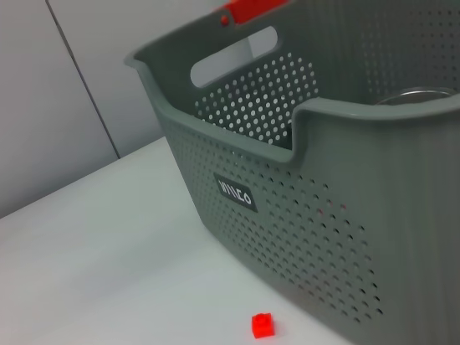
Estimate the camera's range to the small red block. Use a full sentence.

The photo places the small red block at a depth of 388 mm.

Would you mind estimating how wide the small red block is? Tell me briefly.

Width-wise, the small red block comes in at 17 mm.

